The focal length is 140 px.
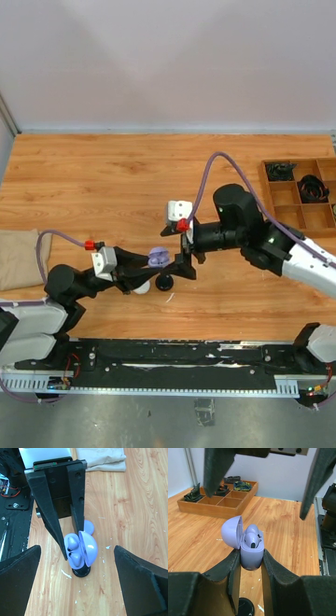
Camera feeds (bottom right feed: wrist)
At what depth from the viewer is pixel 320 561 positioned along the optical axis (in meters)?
0.36

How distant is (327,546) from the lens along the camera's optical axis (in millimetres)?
401

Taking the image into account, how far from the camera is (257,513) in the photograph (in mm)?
570

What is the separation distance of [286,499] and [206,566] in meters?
0.60

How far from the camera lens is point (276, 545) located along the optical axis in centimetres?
41.6

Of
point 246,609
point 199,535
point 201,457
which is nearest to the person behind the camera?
point 246,609

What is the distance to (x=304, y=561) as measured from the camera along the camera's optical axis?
0.36m

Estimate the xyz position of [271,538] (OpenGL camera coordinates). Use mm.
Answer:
(63, -21, -442)

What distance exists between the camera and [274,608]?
0.07 m

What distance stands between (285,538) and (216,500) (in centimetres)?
35.1

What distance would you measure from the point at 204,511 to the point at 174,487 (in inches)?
14.20

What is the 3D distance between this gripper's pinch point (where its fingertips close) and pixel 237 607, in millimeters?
59

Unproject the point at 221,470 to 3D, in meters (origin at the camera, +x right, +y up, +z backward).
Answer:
(-0.031, 0.062, -0.138)

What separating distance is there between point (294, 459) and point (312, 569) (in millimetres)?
551

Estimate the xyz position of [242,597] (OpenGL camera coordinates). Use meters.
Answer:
(-0.018, -0.130, -0.267)

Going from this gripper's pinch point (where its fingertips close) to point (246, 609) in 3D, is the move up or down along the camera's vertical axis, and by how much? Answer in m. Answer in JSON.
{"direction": "down", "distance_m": 0.121}

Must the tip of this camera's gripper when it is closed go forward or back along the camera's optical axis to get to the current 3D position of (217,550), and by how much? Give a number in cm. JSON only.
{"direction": "forward", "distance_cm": 24.5}

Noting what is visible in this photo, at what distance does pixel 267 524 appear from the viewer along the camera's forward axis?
0.51 meters

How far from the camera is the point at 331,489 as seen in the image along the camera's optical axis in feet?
1.28

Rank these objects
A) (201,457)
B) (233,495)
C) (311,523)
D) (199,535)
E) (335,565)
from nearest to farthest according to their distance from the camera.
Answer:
1. (335,565)
2. (199,535)
3. (311,523)
4. (233,495)
5. (201,457)

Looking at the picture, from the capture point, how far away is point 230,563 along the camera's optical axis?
0.10 metres

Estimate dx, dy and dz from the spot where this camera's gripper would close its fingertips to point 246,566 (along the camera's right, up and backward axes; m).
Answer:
(-0.004, -0.010, 0.032)

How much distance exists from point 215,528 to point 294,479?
49.2 centimetres

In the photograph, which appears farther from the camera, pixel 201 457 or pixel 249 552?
pixel 201 457

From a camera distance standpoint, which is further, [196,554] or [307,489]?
[196,554]

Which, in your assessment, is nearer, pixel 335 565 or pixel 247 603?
pixel 247 603

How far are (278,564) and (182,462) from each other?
905mm
